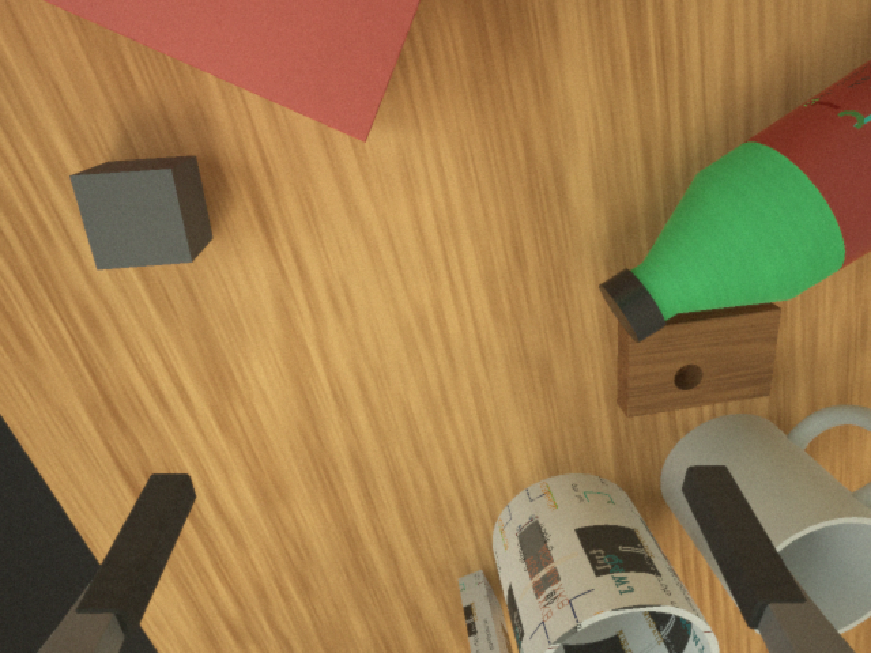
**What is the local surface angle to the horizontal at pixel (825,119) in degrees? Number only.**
70

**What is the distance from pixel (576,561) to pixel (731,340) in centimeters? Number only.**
12.9

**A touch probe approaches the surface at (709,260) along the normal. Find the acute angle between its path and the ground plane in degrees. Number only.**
53

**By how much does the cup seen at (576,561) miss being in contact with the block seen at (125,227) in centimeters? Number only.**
20.6

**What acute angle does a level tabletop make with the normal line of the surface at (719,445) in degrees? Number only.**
0

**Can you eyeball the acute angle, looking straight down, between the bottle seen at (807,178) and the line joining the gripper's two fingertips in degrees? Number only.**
33

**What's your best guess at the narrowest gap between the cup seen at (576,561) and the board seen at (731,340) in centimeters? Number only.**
4.6

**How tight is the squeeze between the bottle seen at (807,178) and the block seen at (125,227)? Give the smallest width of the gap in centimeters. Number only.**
16.5

